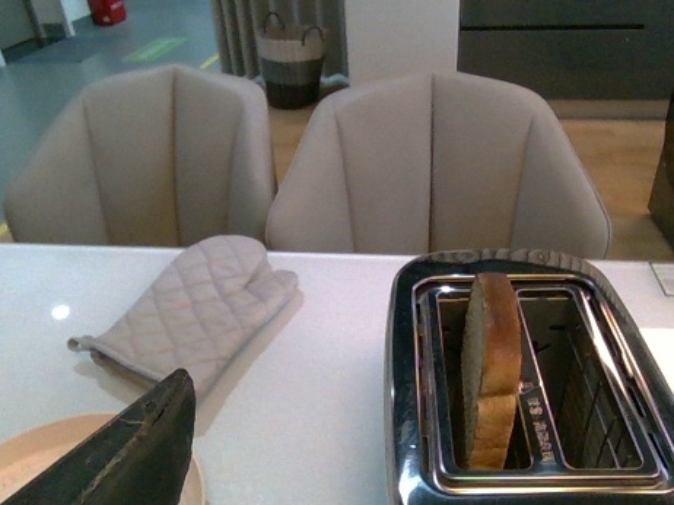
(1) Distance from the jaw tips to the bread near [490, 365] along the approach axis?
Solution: 14.4 cm.
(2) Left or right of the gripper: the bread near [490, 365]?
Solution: Right.
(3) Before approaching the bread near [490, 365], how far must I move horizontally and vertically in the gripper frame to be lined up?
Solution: 4.3 cm right, 11.5 cm down.
